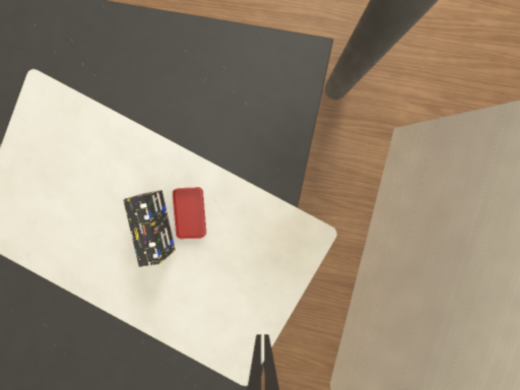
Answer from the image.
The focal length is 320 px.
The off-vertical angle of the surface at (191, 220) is 90 deg.
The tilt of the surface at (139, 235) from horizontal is 0 deg.
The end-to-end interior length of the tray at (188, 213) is 2.8 in.
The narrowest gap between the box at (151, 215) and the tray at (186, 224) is 0.4 in.
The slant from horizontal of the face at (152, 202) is 90 deg.
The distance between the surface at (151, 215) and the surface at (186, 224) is 2.5 in.
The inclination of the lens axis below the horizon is 80 deg.
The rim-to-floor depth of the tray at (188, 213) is 0.3 in.
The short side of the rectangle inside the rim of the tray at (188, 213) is 1.6 in.
